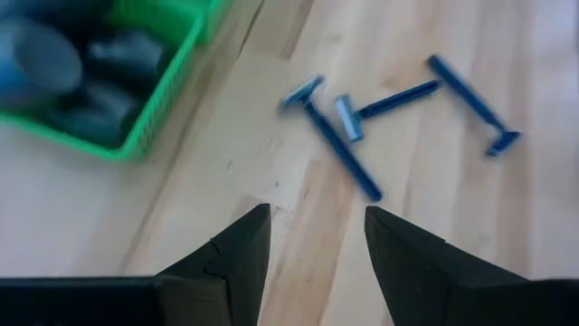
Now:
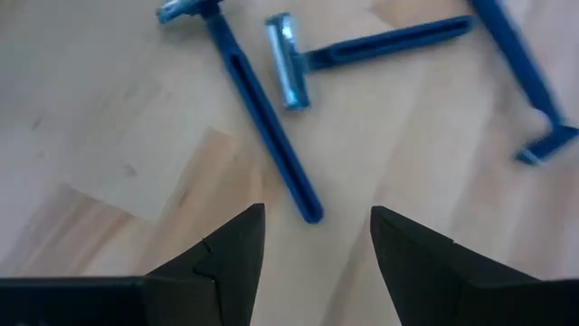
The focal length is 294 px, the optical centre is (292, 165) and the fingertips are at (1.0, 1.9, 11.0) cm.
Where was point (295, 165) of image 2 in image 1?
[362, 168]
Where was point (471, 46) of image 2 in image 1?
[443, 95]
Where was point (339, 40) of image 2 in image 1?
[372, 102]
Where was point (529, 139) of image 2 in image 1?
[491, 141]
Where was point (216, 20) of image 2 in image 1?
[308, 103]
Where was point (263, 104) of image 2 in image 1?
[340, 139]
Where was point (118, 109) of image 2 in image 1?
[264, 153]
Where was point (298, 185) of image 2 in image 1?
[366, 179]
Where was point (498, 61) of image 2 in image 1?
[460, 100]
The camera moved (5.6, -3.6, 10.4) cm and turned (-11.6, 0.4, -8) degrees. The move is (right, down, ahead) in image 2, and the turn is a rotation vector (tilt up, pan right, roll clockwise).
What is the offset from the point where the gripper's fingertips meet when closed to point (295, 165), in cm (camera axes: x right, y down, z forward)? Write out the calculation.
In image 1: (362, 168)
Lens distortion: small
Corrected for the turn = (362, 168) rotated by (11.6, -0.4, 8) degrees = (364, 118)
Parallax in x = 364 - 295 = 69 px
Pixels from centre = 364 - 292 = 72 px
Depth = (focal length * move right - pixels from centre * move ahead) / parallax = (294 * 5.6 - 72 * 10.4) / 69 = (1646.4 - 748.8) / 69 = 897.6 / 69 = 13.0 cm
Right of the camera = (x - centre x) * depth / focal length = (295 - 292) * 13.0 / 294 = 0.1 cm
Down from the camera = (y - centre y) * depth / focal length = (165 - 165) * 13.0 / 294 = 0.0 cm
Offset = (right, down, depth) - fingertips = (0.1, 0.0, 13.0) - (1.0, 1.9, 11.0) = (-0.9, -1.9, 2.0) cm
Between the fingers? no
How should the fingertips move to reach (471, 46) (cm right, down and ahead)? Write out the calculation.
In image 1: (443, 95)
Lens distortion: small
Corrected for the turn = (443, 95) rotated by (11.6, -0.4, 8) degrees = (463, 52)
Parallax in x = 463 - 471 = -8 px, too small to triangulate
Estimated depth ≈ 16.5 cm
Right of the camera ≈ 10.2 cm
Down from the camera ≈ -6.8 cm
Offset = (right, down, depth) - fingertips = (10.2, -6.8, 16.5) - (1.0, 1.9, 11.0) = (9.2, -8.7, 5.5) cm
Between the fingers? no
